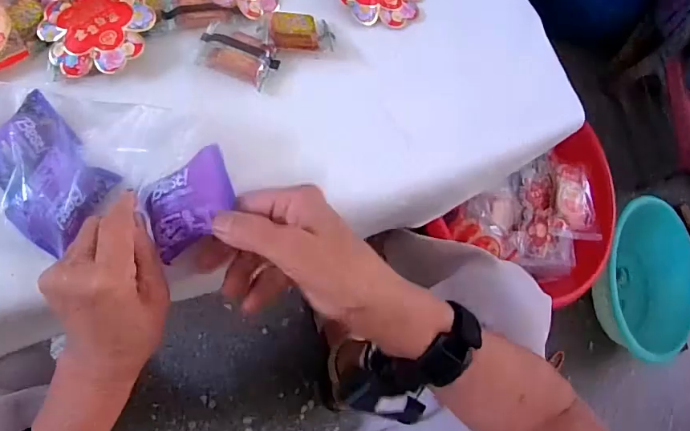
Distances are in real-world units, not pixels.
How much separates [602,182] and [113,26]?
0.957 meters

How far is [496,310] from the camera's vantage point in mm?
408

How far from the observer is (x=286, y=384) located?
2.615 feet

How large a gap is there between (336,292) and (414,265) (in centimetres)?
27.1

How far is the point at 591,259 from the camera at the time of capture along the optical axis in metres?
0.908

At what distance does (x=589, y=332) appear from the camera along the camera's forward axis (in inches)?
39.26

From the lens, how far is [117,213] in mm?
283

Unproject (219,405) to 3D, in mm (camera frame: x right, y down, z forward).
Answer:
(-189, 318, 755)

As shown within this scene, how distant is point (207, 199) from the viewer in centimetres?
31.6

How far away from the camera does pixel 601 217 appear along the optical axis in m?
0.930

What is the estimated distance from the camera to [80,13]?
340 millimetres

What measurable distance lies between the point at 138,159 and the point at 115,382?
0.162m

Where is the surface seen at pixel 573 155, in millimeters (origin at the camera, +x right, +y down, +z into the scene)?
(500, -110, 983)

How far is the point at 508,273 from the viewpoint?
42.8cm

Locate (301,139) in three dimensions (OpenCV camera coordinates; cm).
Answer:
(-3.5, -6.2, 40.0)
